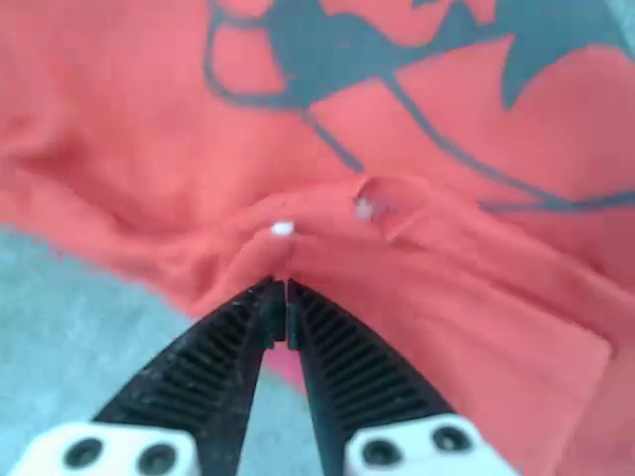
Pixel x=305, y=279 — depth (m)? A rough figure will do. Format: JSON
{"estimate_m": 0.14}
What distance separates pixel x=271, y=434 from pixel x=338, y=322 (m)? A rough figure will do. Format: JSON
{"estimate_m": 0.09}
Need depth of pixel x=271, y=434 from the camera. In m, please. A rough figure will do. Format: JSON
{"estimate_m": 0.17}
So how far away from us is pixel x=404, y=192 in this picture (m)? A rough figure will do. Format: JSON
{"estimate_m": 0.12}
